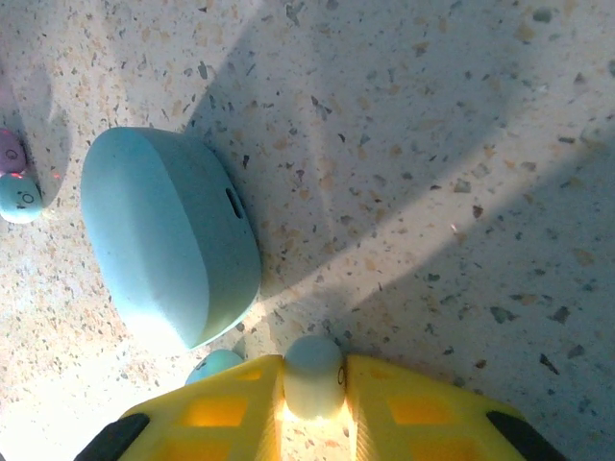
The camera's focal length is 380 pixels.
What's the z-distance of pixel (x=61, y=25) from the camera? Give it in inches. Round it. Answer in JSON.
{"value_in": 5}

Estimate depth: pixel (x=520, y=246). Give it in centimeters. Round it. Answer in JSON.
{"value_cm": 7}

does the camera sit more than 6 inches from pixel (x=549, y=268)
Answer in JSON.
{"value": false}

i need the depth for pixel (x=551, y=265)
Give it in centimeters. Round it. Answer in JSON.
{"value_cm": 7}

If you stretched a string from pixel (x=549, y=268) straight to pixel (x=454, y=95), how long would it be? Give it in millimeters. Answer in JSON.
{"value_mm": 37}

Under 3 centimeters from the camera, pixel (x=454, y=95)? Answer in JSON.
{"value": false}

